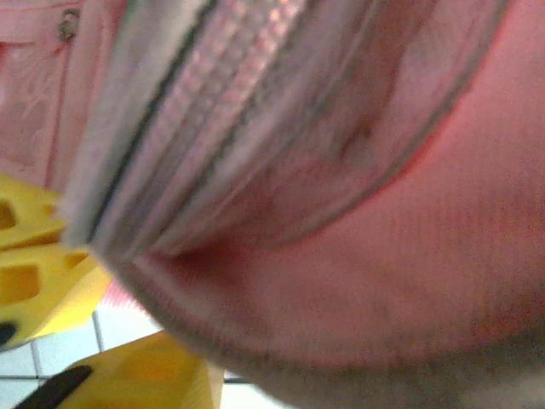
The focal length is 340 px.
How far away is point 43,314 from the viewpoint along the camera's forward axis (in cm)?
9.4

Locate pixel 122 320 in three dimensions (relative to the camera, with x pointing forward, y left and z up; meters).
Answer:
(0.283, 0.127, -0.096)

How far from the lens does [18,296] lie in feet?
0.302

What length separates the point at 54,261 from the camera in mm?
98

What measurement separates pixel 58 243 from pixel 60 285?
0.013 m

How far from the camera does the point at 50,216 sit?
0.101 m

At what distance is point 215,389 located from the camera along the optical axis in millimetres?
76

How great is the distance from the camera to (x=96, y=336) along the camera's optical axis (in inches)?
11.75

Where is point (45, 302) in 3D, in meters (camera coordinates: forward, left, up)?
(0.095, 0.065, -0.027)

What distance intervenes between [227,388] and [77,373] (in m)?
0.208

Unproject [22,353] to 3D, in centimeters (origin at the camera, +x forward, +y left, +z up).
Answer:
(34.5, 25.9, -15.0)

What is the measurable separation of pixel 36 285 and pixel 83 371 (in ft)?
0.150

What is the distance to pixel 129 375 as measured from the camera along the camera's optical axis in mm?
65

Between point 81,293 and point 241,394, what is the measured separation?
0.572 ft

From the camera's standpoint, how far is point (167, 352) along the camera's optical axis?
7.3 cm

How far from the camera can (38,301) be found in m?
0.094

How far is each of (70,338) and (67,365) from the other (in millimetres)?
28
